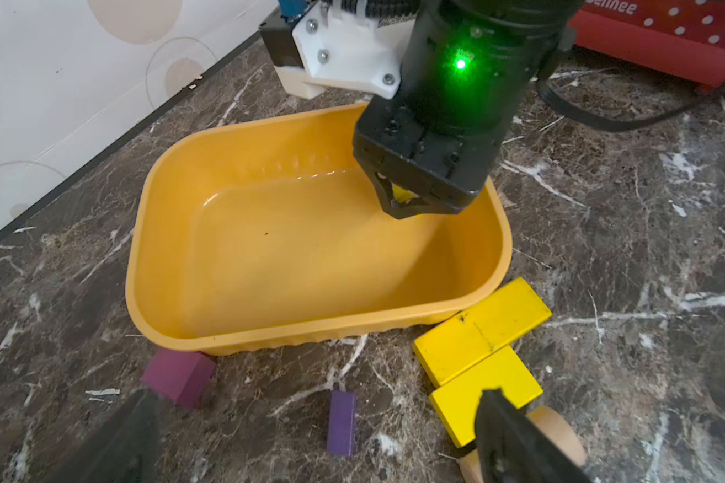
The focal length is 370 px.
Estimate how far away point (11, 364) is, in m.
0.286
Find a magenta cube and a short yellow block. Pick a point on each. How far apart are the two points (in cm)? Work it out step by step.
Magenta cube: pixel (179, 372), depth ≈ 23.9 cm
Short yellow block: pixel (495, 321), depth ≈ 24.9 cm
Offset across the image ≈ 21.0 cm
Depth offset = 24.9 − 23.9 = 1.0 cm
Straight-line distance = √(offset across the image² + depth offset²) = √(21.0² + 1.0²) = 21.0 cm
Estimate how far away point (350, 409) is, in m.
0.218
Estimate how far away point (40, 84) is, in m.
0.360
